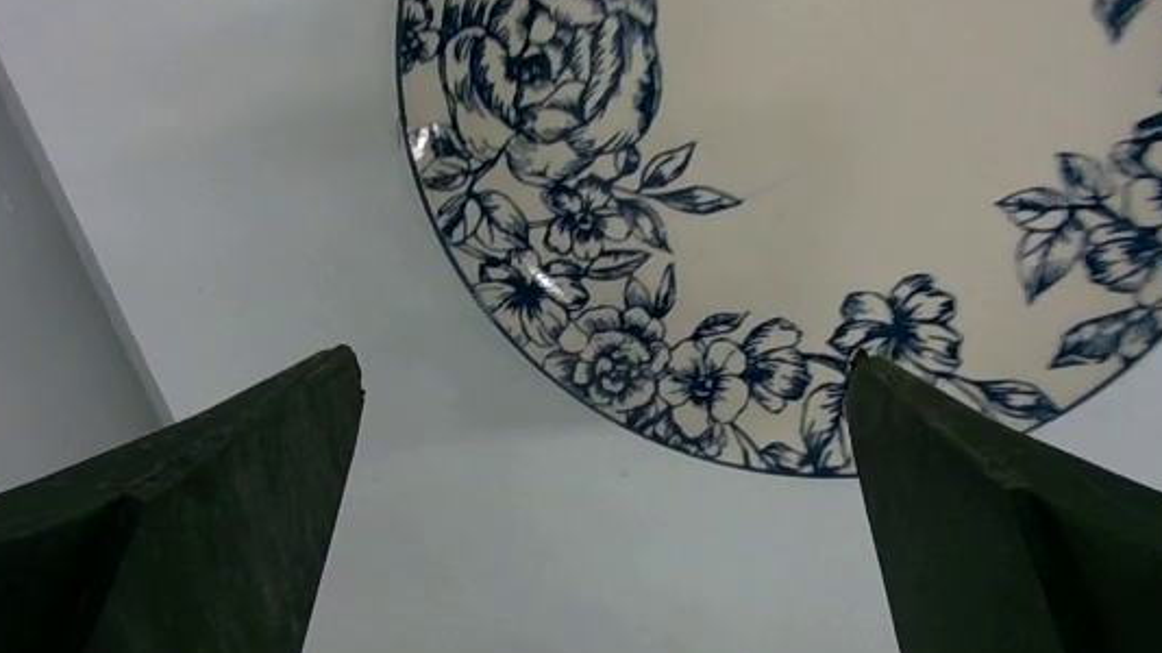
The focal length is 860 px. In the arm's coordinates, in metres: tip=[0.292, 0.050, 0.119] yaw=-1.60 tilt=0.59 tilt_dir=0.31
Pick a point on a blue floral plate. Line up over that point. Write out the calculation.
Blue floral plate: at (810, 53)
Spot straight below the gripper: (696, 219)
Offset right in the image ~ 0.031 m
Offset up in the image ~ 0.048 m
Image right, in the arm's axes = (cos(yaw), sin(yaw)) = (cos(-1.60), sin(-1.60)) = (-0.029, -1.000)
Image up, in the arm's axes = (-sin(yaw), cos(yaw)) = (1.000, -0.029)
Move = offset right * image right + offset up * image up = 0.031 * (-0.029, -1.000) + 0.048 * (1.000, -0.029) = (0.047, -0.032) m
Goal = tip + move = (0.292, 0.050) + (0.047, -0.032) = (0.339, 0.018) m
Distance to move = sqrt(0.047**2 + (-0.032)**2) = 0.057 m
Lined up already (within 0.02 m)? 0.057 >= 0.02, so no
